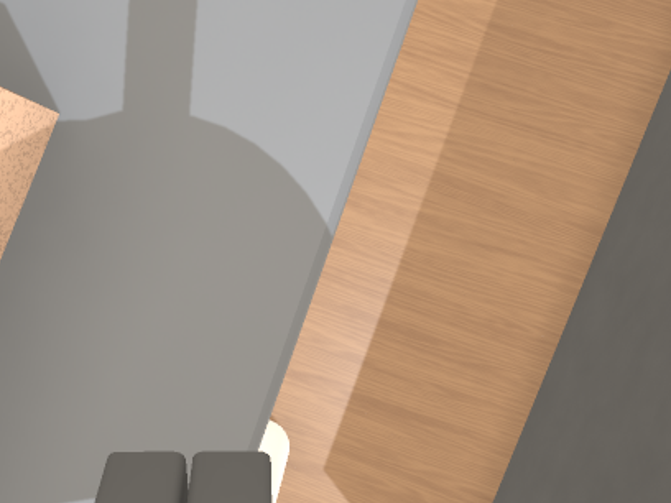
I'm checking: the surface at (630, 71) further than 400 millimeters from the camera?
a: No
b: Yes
b: Yes
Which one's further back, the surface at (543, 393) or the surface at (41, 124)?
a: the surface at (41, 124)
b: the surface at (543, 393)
b: the surface at (543, 393)
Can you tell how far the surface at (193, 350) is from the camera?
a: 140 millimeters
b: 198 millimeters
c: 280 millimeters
a: 140 millimeters
